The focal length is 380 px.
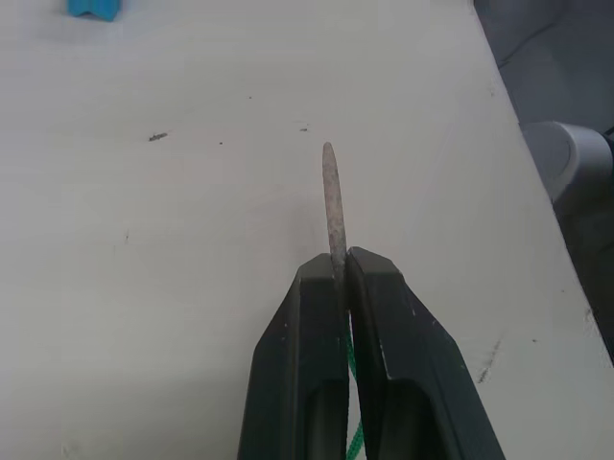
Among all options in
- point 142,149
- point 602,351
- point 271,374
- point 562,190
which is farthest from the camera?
point 562,190

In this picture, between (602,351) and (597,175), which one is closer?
(602,351)

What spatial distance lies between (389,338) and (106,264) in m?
0.102

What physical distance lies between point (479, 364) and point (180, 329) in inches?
3.71

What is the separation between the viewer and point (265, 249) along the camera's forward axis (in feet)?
0.434

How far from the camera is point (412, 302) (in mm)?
72

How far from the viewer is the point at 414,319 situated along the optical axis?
6.8cm

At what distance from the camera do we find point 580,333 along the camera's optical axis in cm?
12.6

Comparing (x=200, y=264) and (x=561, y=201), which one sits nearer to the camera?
(x=200, y=264)

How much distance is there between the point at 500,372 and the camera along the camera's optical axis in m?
0.118

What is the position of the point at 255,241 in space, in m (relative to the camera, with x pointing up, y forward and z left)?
(-0.005, 0.134, 0.018)

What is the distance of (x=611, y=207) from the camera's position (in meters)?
0.294

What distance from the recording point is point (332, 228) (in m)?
0.106

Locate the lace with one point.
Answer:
(333,206)

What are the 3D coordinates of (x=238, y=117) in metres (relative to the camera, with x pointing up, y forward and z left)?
(0.048, 0.162, 0.029)

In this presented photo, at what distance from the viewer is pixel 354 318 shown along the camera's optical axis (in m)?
0.079

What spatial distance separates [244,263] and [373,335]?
72mm

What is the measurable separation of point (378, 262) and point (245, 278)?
0.183ft
